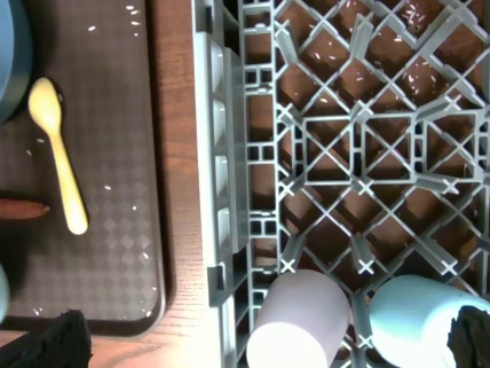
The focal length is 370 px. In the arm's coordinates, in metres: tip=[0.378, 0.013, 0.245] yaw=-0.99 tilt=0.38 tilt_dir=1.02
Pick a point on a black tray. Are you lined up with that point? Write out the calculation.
Black tray: at (92, 273)
Spot straight below the gripper: (309, 219)
Error right in the picture ≈ -0.226 m
Error up in the picture ≈ -0.066 m
Picture right, in the arm's axes = (cos(yaw), sin(yaw)) = (cos(-0.99), sin(-0.99)) = (0.549, -0.836)
Picture up, in the arm's axes = (-sin(yaw), cos(yaw)) = (0.836, 0.549)
Move = error right × picture right + error up × picture up = -0.226 × (0.549, -0.836) + (-0.066) × (0.836, 0.549) = (-0.179, 0.153) m
Goal = tip + move = (0.378, 0.013) + (-0.179, 0.153) = (0.199, 0.166) m
Distance to move = √((-0.179)² + 0.153²) = 0.235 m
Lined up (within 0.02 m)? 0.235 ≥ 0.02, so no
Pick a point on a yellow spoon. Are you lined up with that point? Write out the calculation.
Yellow spoon: at (44, 104)
Spot straight below the gripper: (309, 219)
Error right in the picture ≈ -0.262 m
Error up in the picture ≈ 0.107 m
Picture right, in the arm's axes = (cos(yaw), sin(yaw)) = (cos(-0.99), sin(-0.99)) = (0.549, -0.836)
Picture up, in the arm's axes = (-sin(yaw), cos(yaw)) = (0.836, 0.549)
Move = error right × picture right + error up × picture up = -0.262 × (0.549, -0.836) + 0.107 × (0.836, 0.549) = (-0.054, 0.278) m
Goal = tip + move = (0.378, 0.013) + (-0.054, 0.278) = (0.324, 0.291) m
Distance to move = √((-0.054)² + 0.278²) = 0.283 m
Lined up (within 0.02 m)? 0.283 ≥ 0.02, so no
